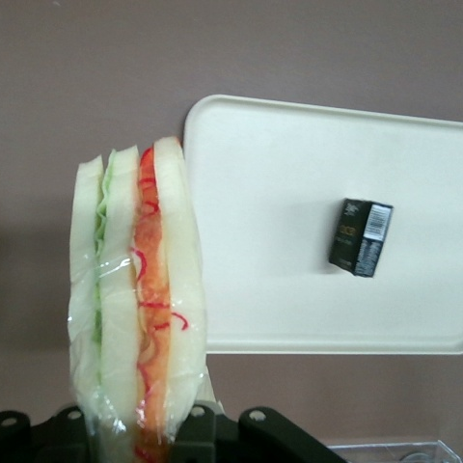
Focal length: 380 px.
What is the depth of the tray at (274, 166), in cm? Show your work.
True size ≈ 27.2 cm
Opposite edges: (342, 352), (344, 109)
Size in the image = √((344 - 342)² + (352 - 109)²) = 243 px
Distance from the camera = focal length · true size / size in the image = 380 · 27.2 / 243 = 42.5 cm
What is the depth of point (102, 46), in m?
0.349
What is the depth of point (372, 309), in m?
0.431
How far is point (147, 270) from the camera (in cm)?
13.5
